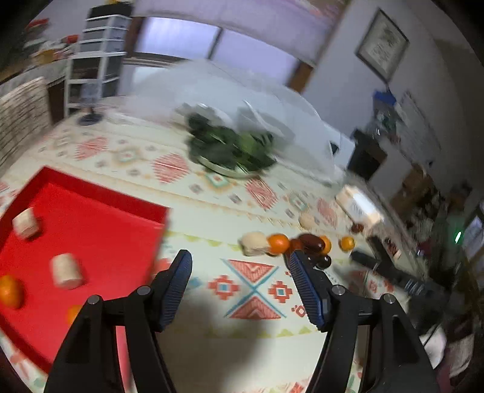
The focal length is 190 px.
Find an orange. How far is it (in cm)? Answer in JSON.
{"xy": [278, 242], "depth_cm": 24.8}
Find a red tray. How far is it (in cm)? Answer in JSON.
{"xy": [111, 231], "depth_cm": 18.5}
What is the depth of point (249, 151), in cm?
36.2
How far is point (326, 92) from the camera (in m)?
1.208
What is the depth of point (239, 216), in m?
0.295
